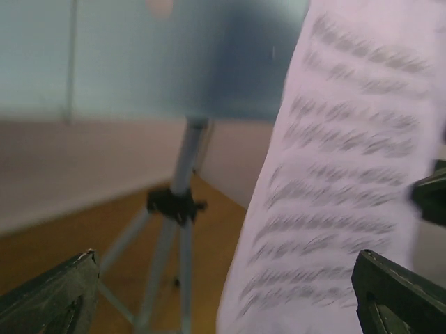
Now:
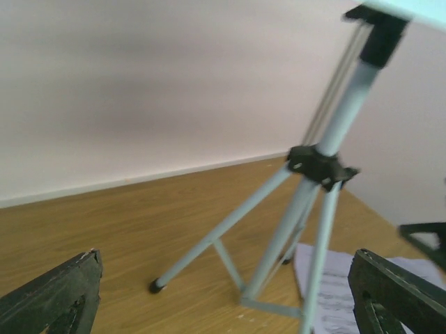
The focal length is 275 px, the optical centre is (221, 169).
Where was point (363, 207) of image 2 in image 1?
hidden
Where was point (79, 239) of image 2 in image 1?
out of view
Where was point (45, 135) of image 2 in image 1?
out of view
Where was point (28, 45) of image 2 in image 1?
out of view
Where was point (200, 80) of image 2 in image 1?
[76, 118]
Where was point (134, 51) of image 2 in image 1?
out of view
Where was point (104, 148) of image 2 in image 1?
out of view
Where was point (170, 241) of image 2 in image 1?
hidden
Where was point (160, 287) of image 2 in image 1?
out of view
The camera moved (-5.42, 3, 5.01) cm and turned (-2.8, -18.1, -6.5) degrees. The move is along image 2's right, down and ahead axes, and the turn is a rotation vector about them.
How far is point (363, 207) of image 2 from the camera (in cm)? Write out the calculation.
Same point in image 1: hidden, so can't triangulate
Depth by eye: about 77.4 cm
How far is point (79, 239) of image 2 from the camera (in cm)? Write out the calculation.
Same point in image 1: out of view, so can't triangulate
Depth by eye: about 47.1 cm
